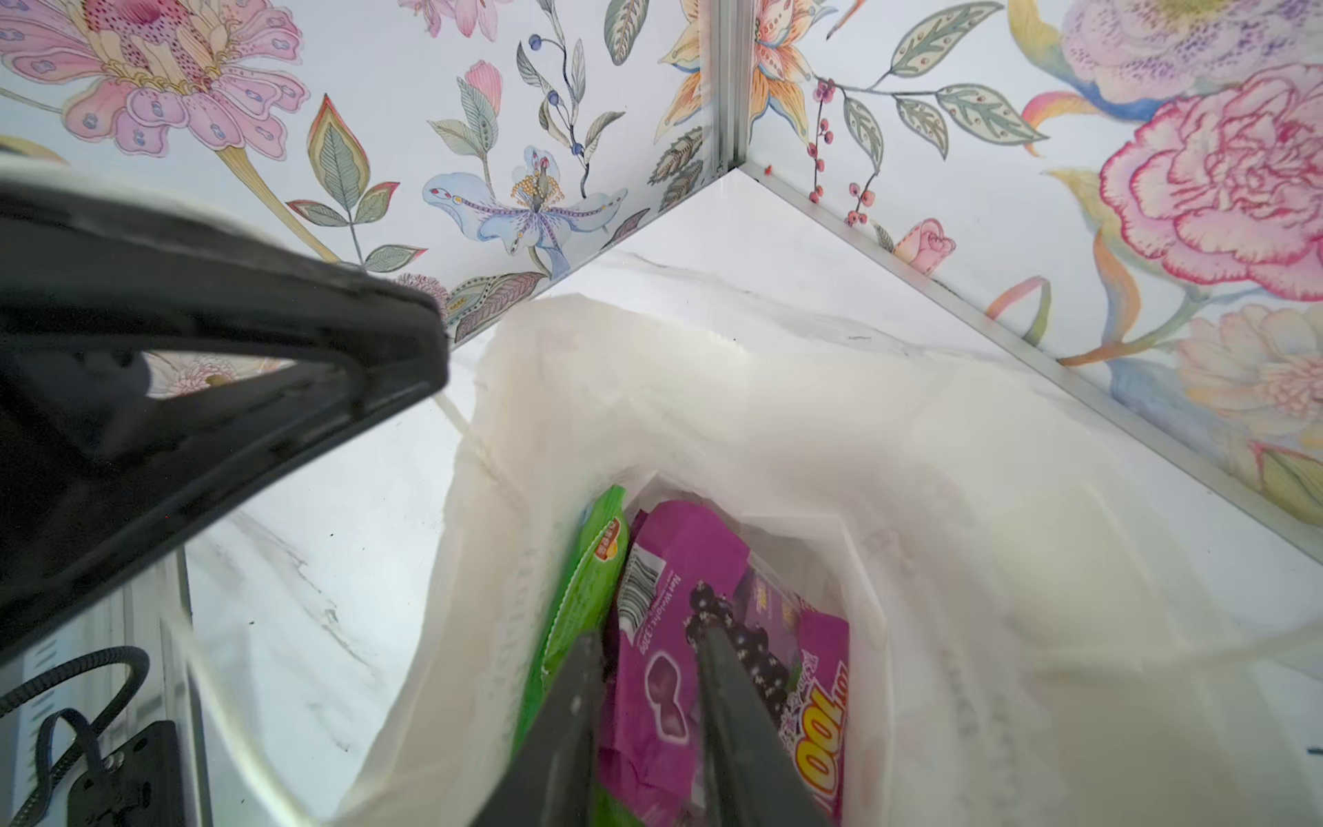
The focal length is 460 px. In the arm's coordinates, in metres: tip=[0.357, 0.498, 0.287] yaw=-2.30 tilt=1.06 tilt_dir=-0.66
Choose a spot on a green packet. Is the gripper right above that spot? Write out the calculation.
Green packet: at (580, 573)
Where the gripper would land: (696, 707)
Gap right in the image ≈ -0.048 m
Gap up in the image ≈ 0.046 m
Image right, in the arm's axes = (cos(yaw), sin(yaw)) = (cos(-2.30), sin(-2.30)) = (-0.666, -0.746)
Image up, in the arm's axes = (-sin(yaw), cos(yaw)) = (0.746, -0.666)
Move = gap right * image right + gap up * image up = -0.048 * (-0.666, -0.746) + 0.046 * (0.746, -0.666) = (0.066, 0.005) m
Goal = tip + move = (0.357, 0.498) + (0.066, 0.005) = (0.423, 0.503) m
Length of the move = sqrt(0.066^2 + 0.005^2) = 0.066 m
Lined up (within 0.02 m)? 0.066 >= 0.02, so no
